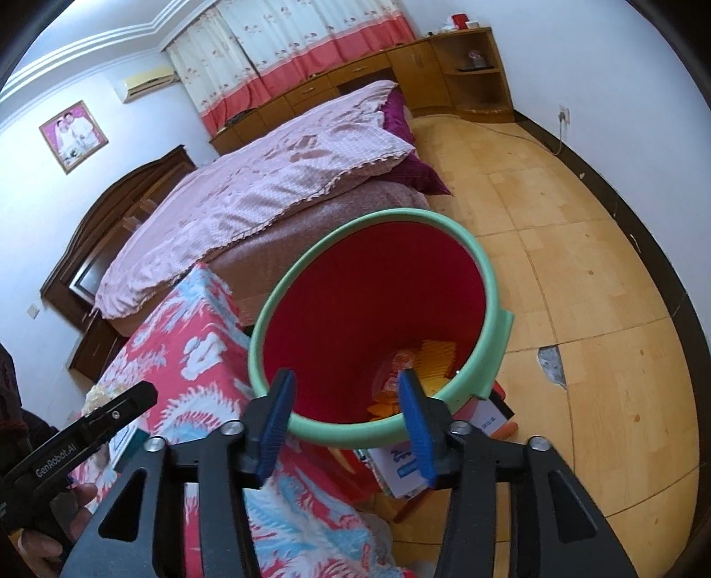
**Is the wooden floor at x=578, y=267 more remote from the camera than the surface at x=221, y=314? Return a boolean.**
true

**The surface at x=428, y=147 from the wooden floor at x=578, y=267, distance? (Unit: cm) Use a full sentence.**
The wooden floor at x=578, y=267 lies at a distance from the surface at x=428, y=147 of about 137.2 centimeters.

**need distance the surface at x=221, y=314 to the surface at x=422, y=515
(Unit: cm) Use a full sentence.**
The surface at x=422, y=515 lies at a distance from the surface at x=221, y=314 of about 59.0 centimeters.

